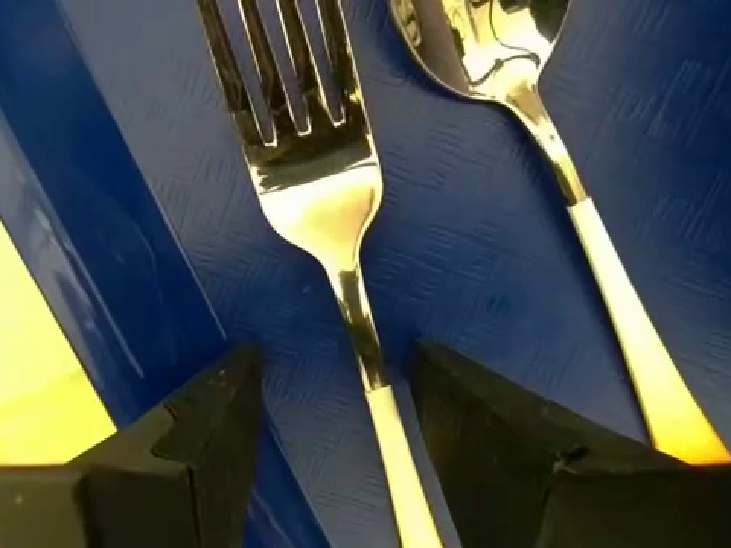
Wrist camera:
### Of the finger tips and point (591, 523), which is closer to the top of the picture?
The finger tips

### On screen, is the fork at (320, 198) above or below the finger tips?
Above

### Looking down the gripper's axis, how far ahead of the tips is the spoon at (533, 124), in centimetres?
0.6 cm

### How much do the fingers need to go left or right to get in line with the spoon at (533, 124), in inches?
1.5 in to the right

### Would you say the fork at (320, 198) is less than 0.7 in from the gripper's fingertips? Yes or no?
No

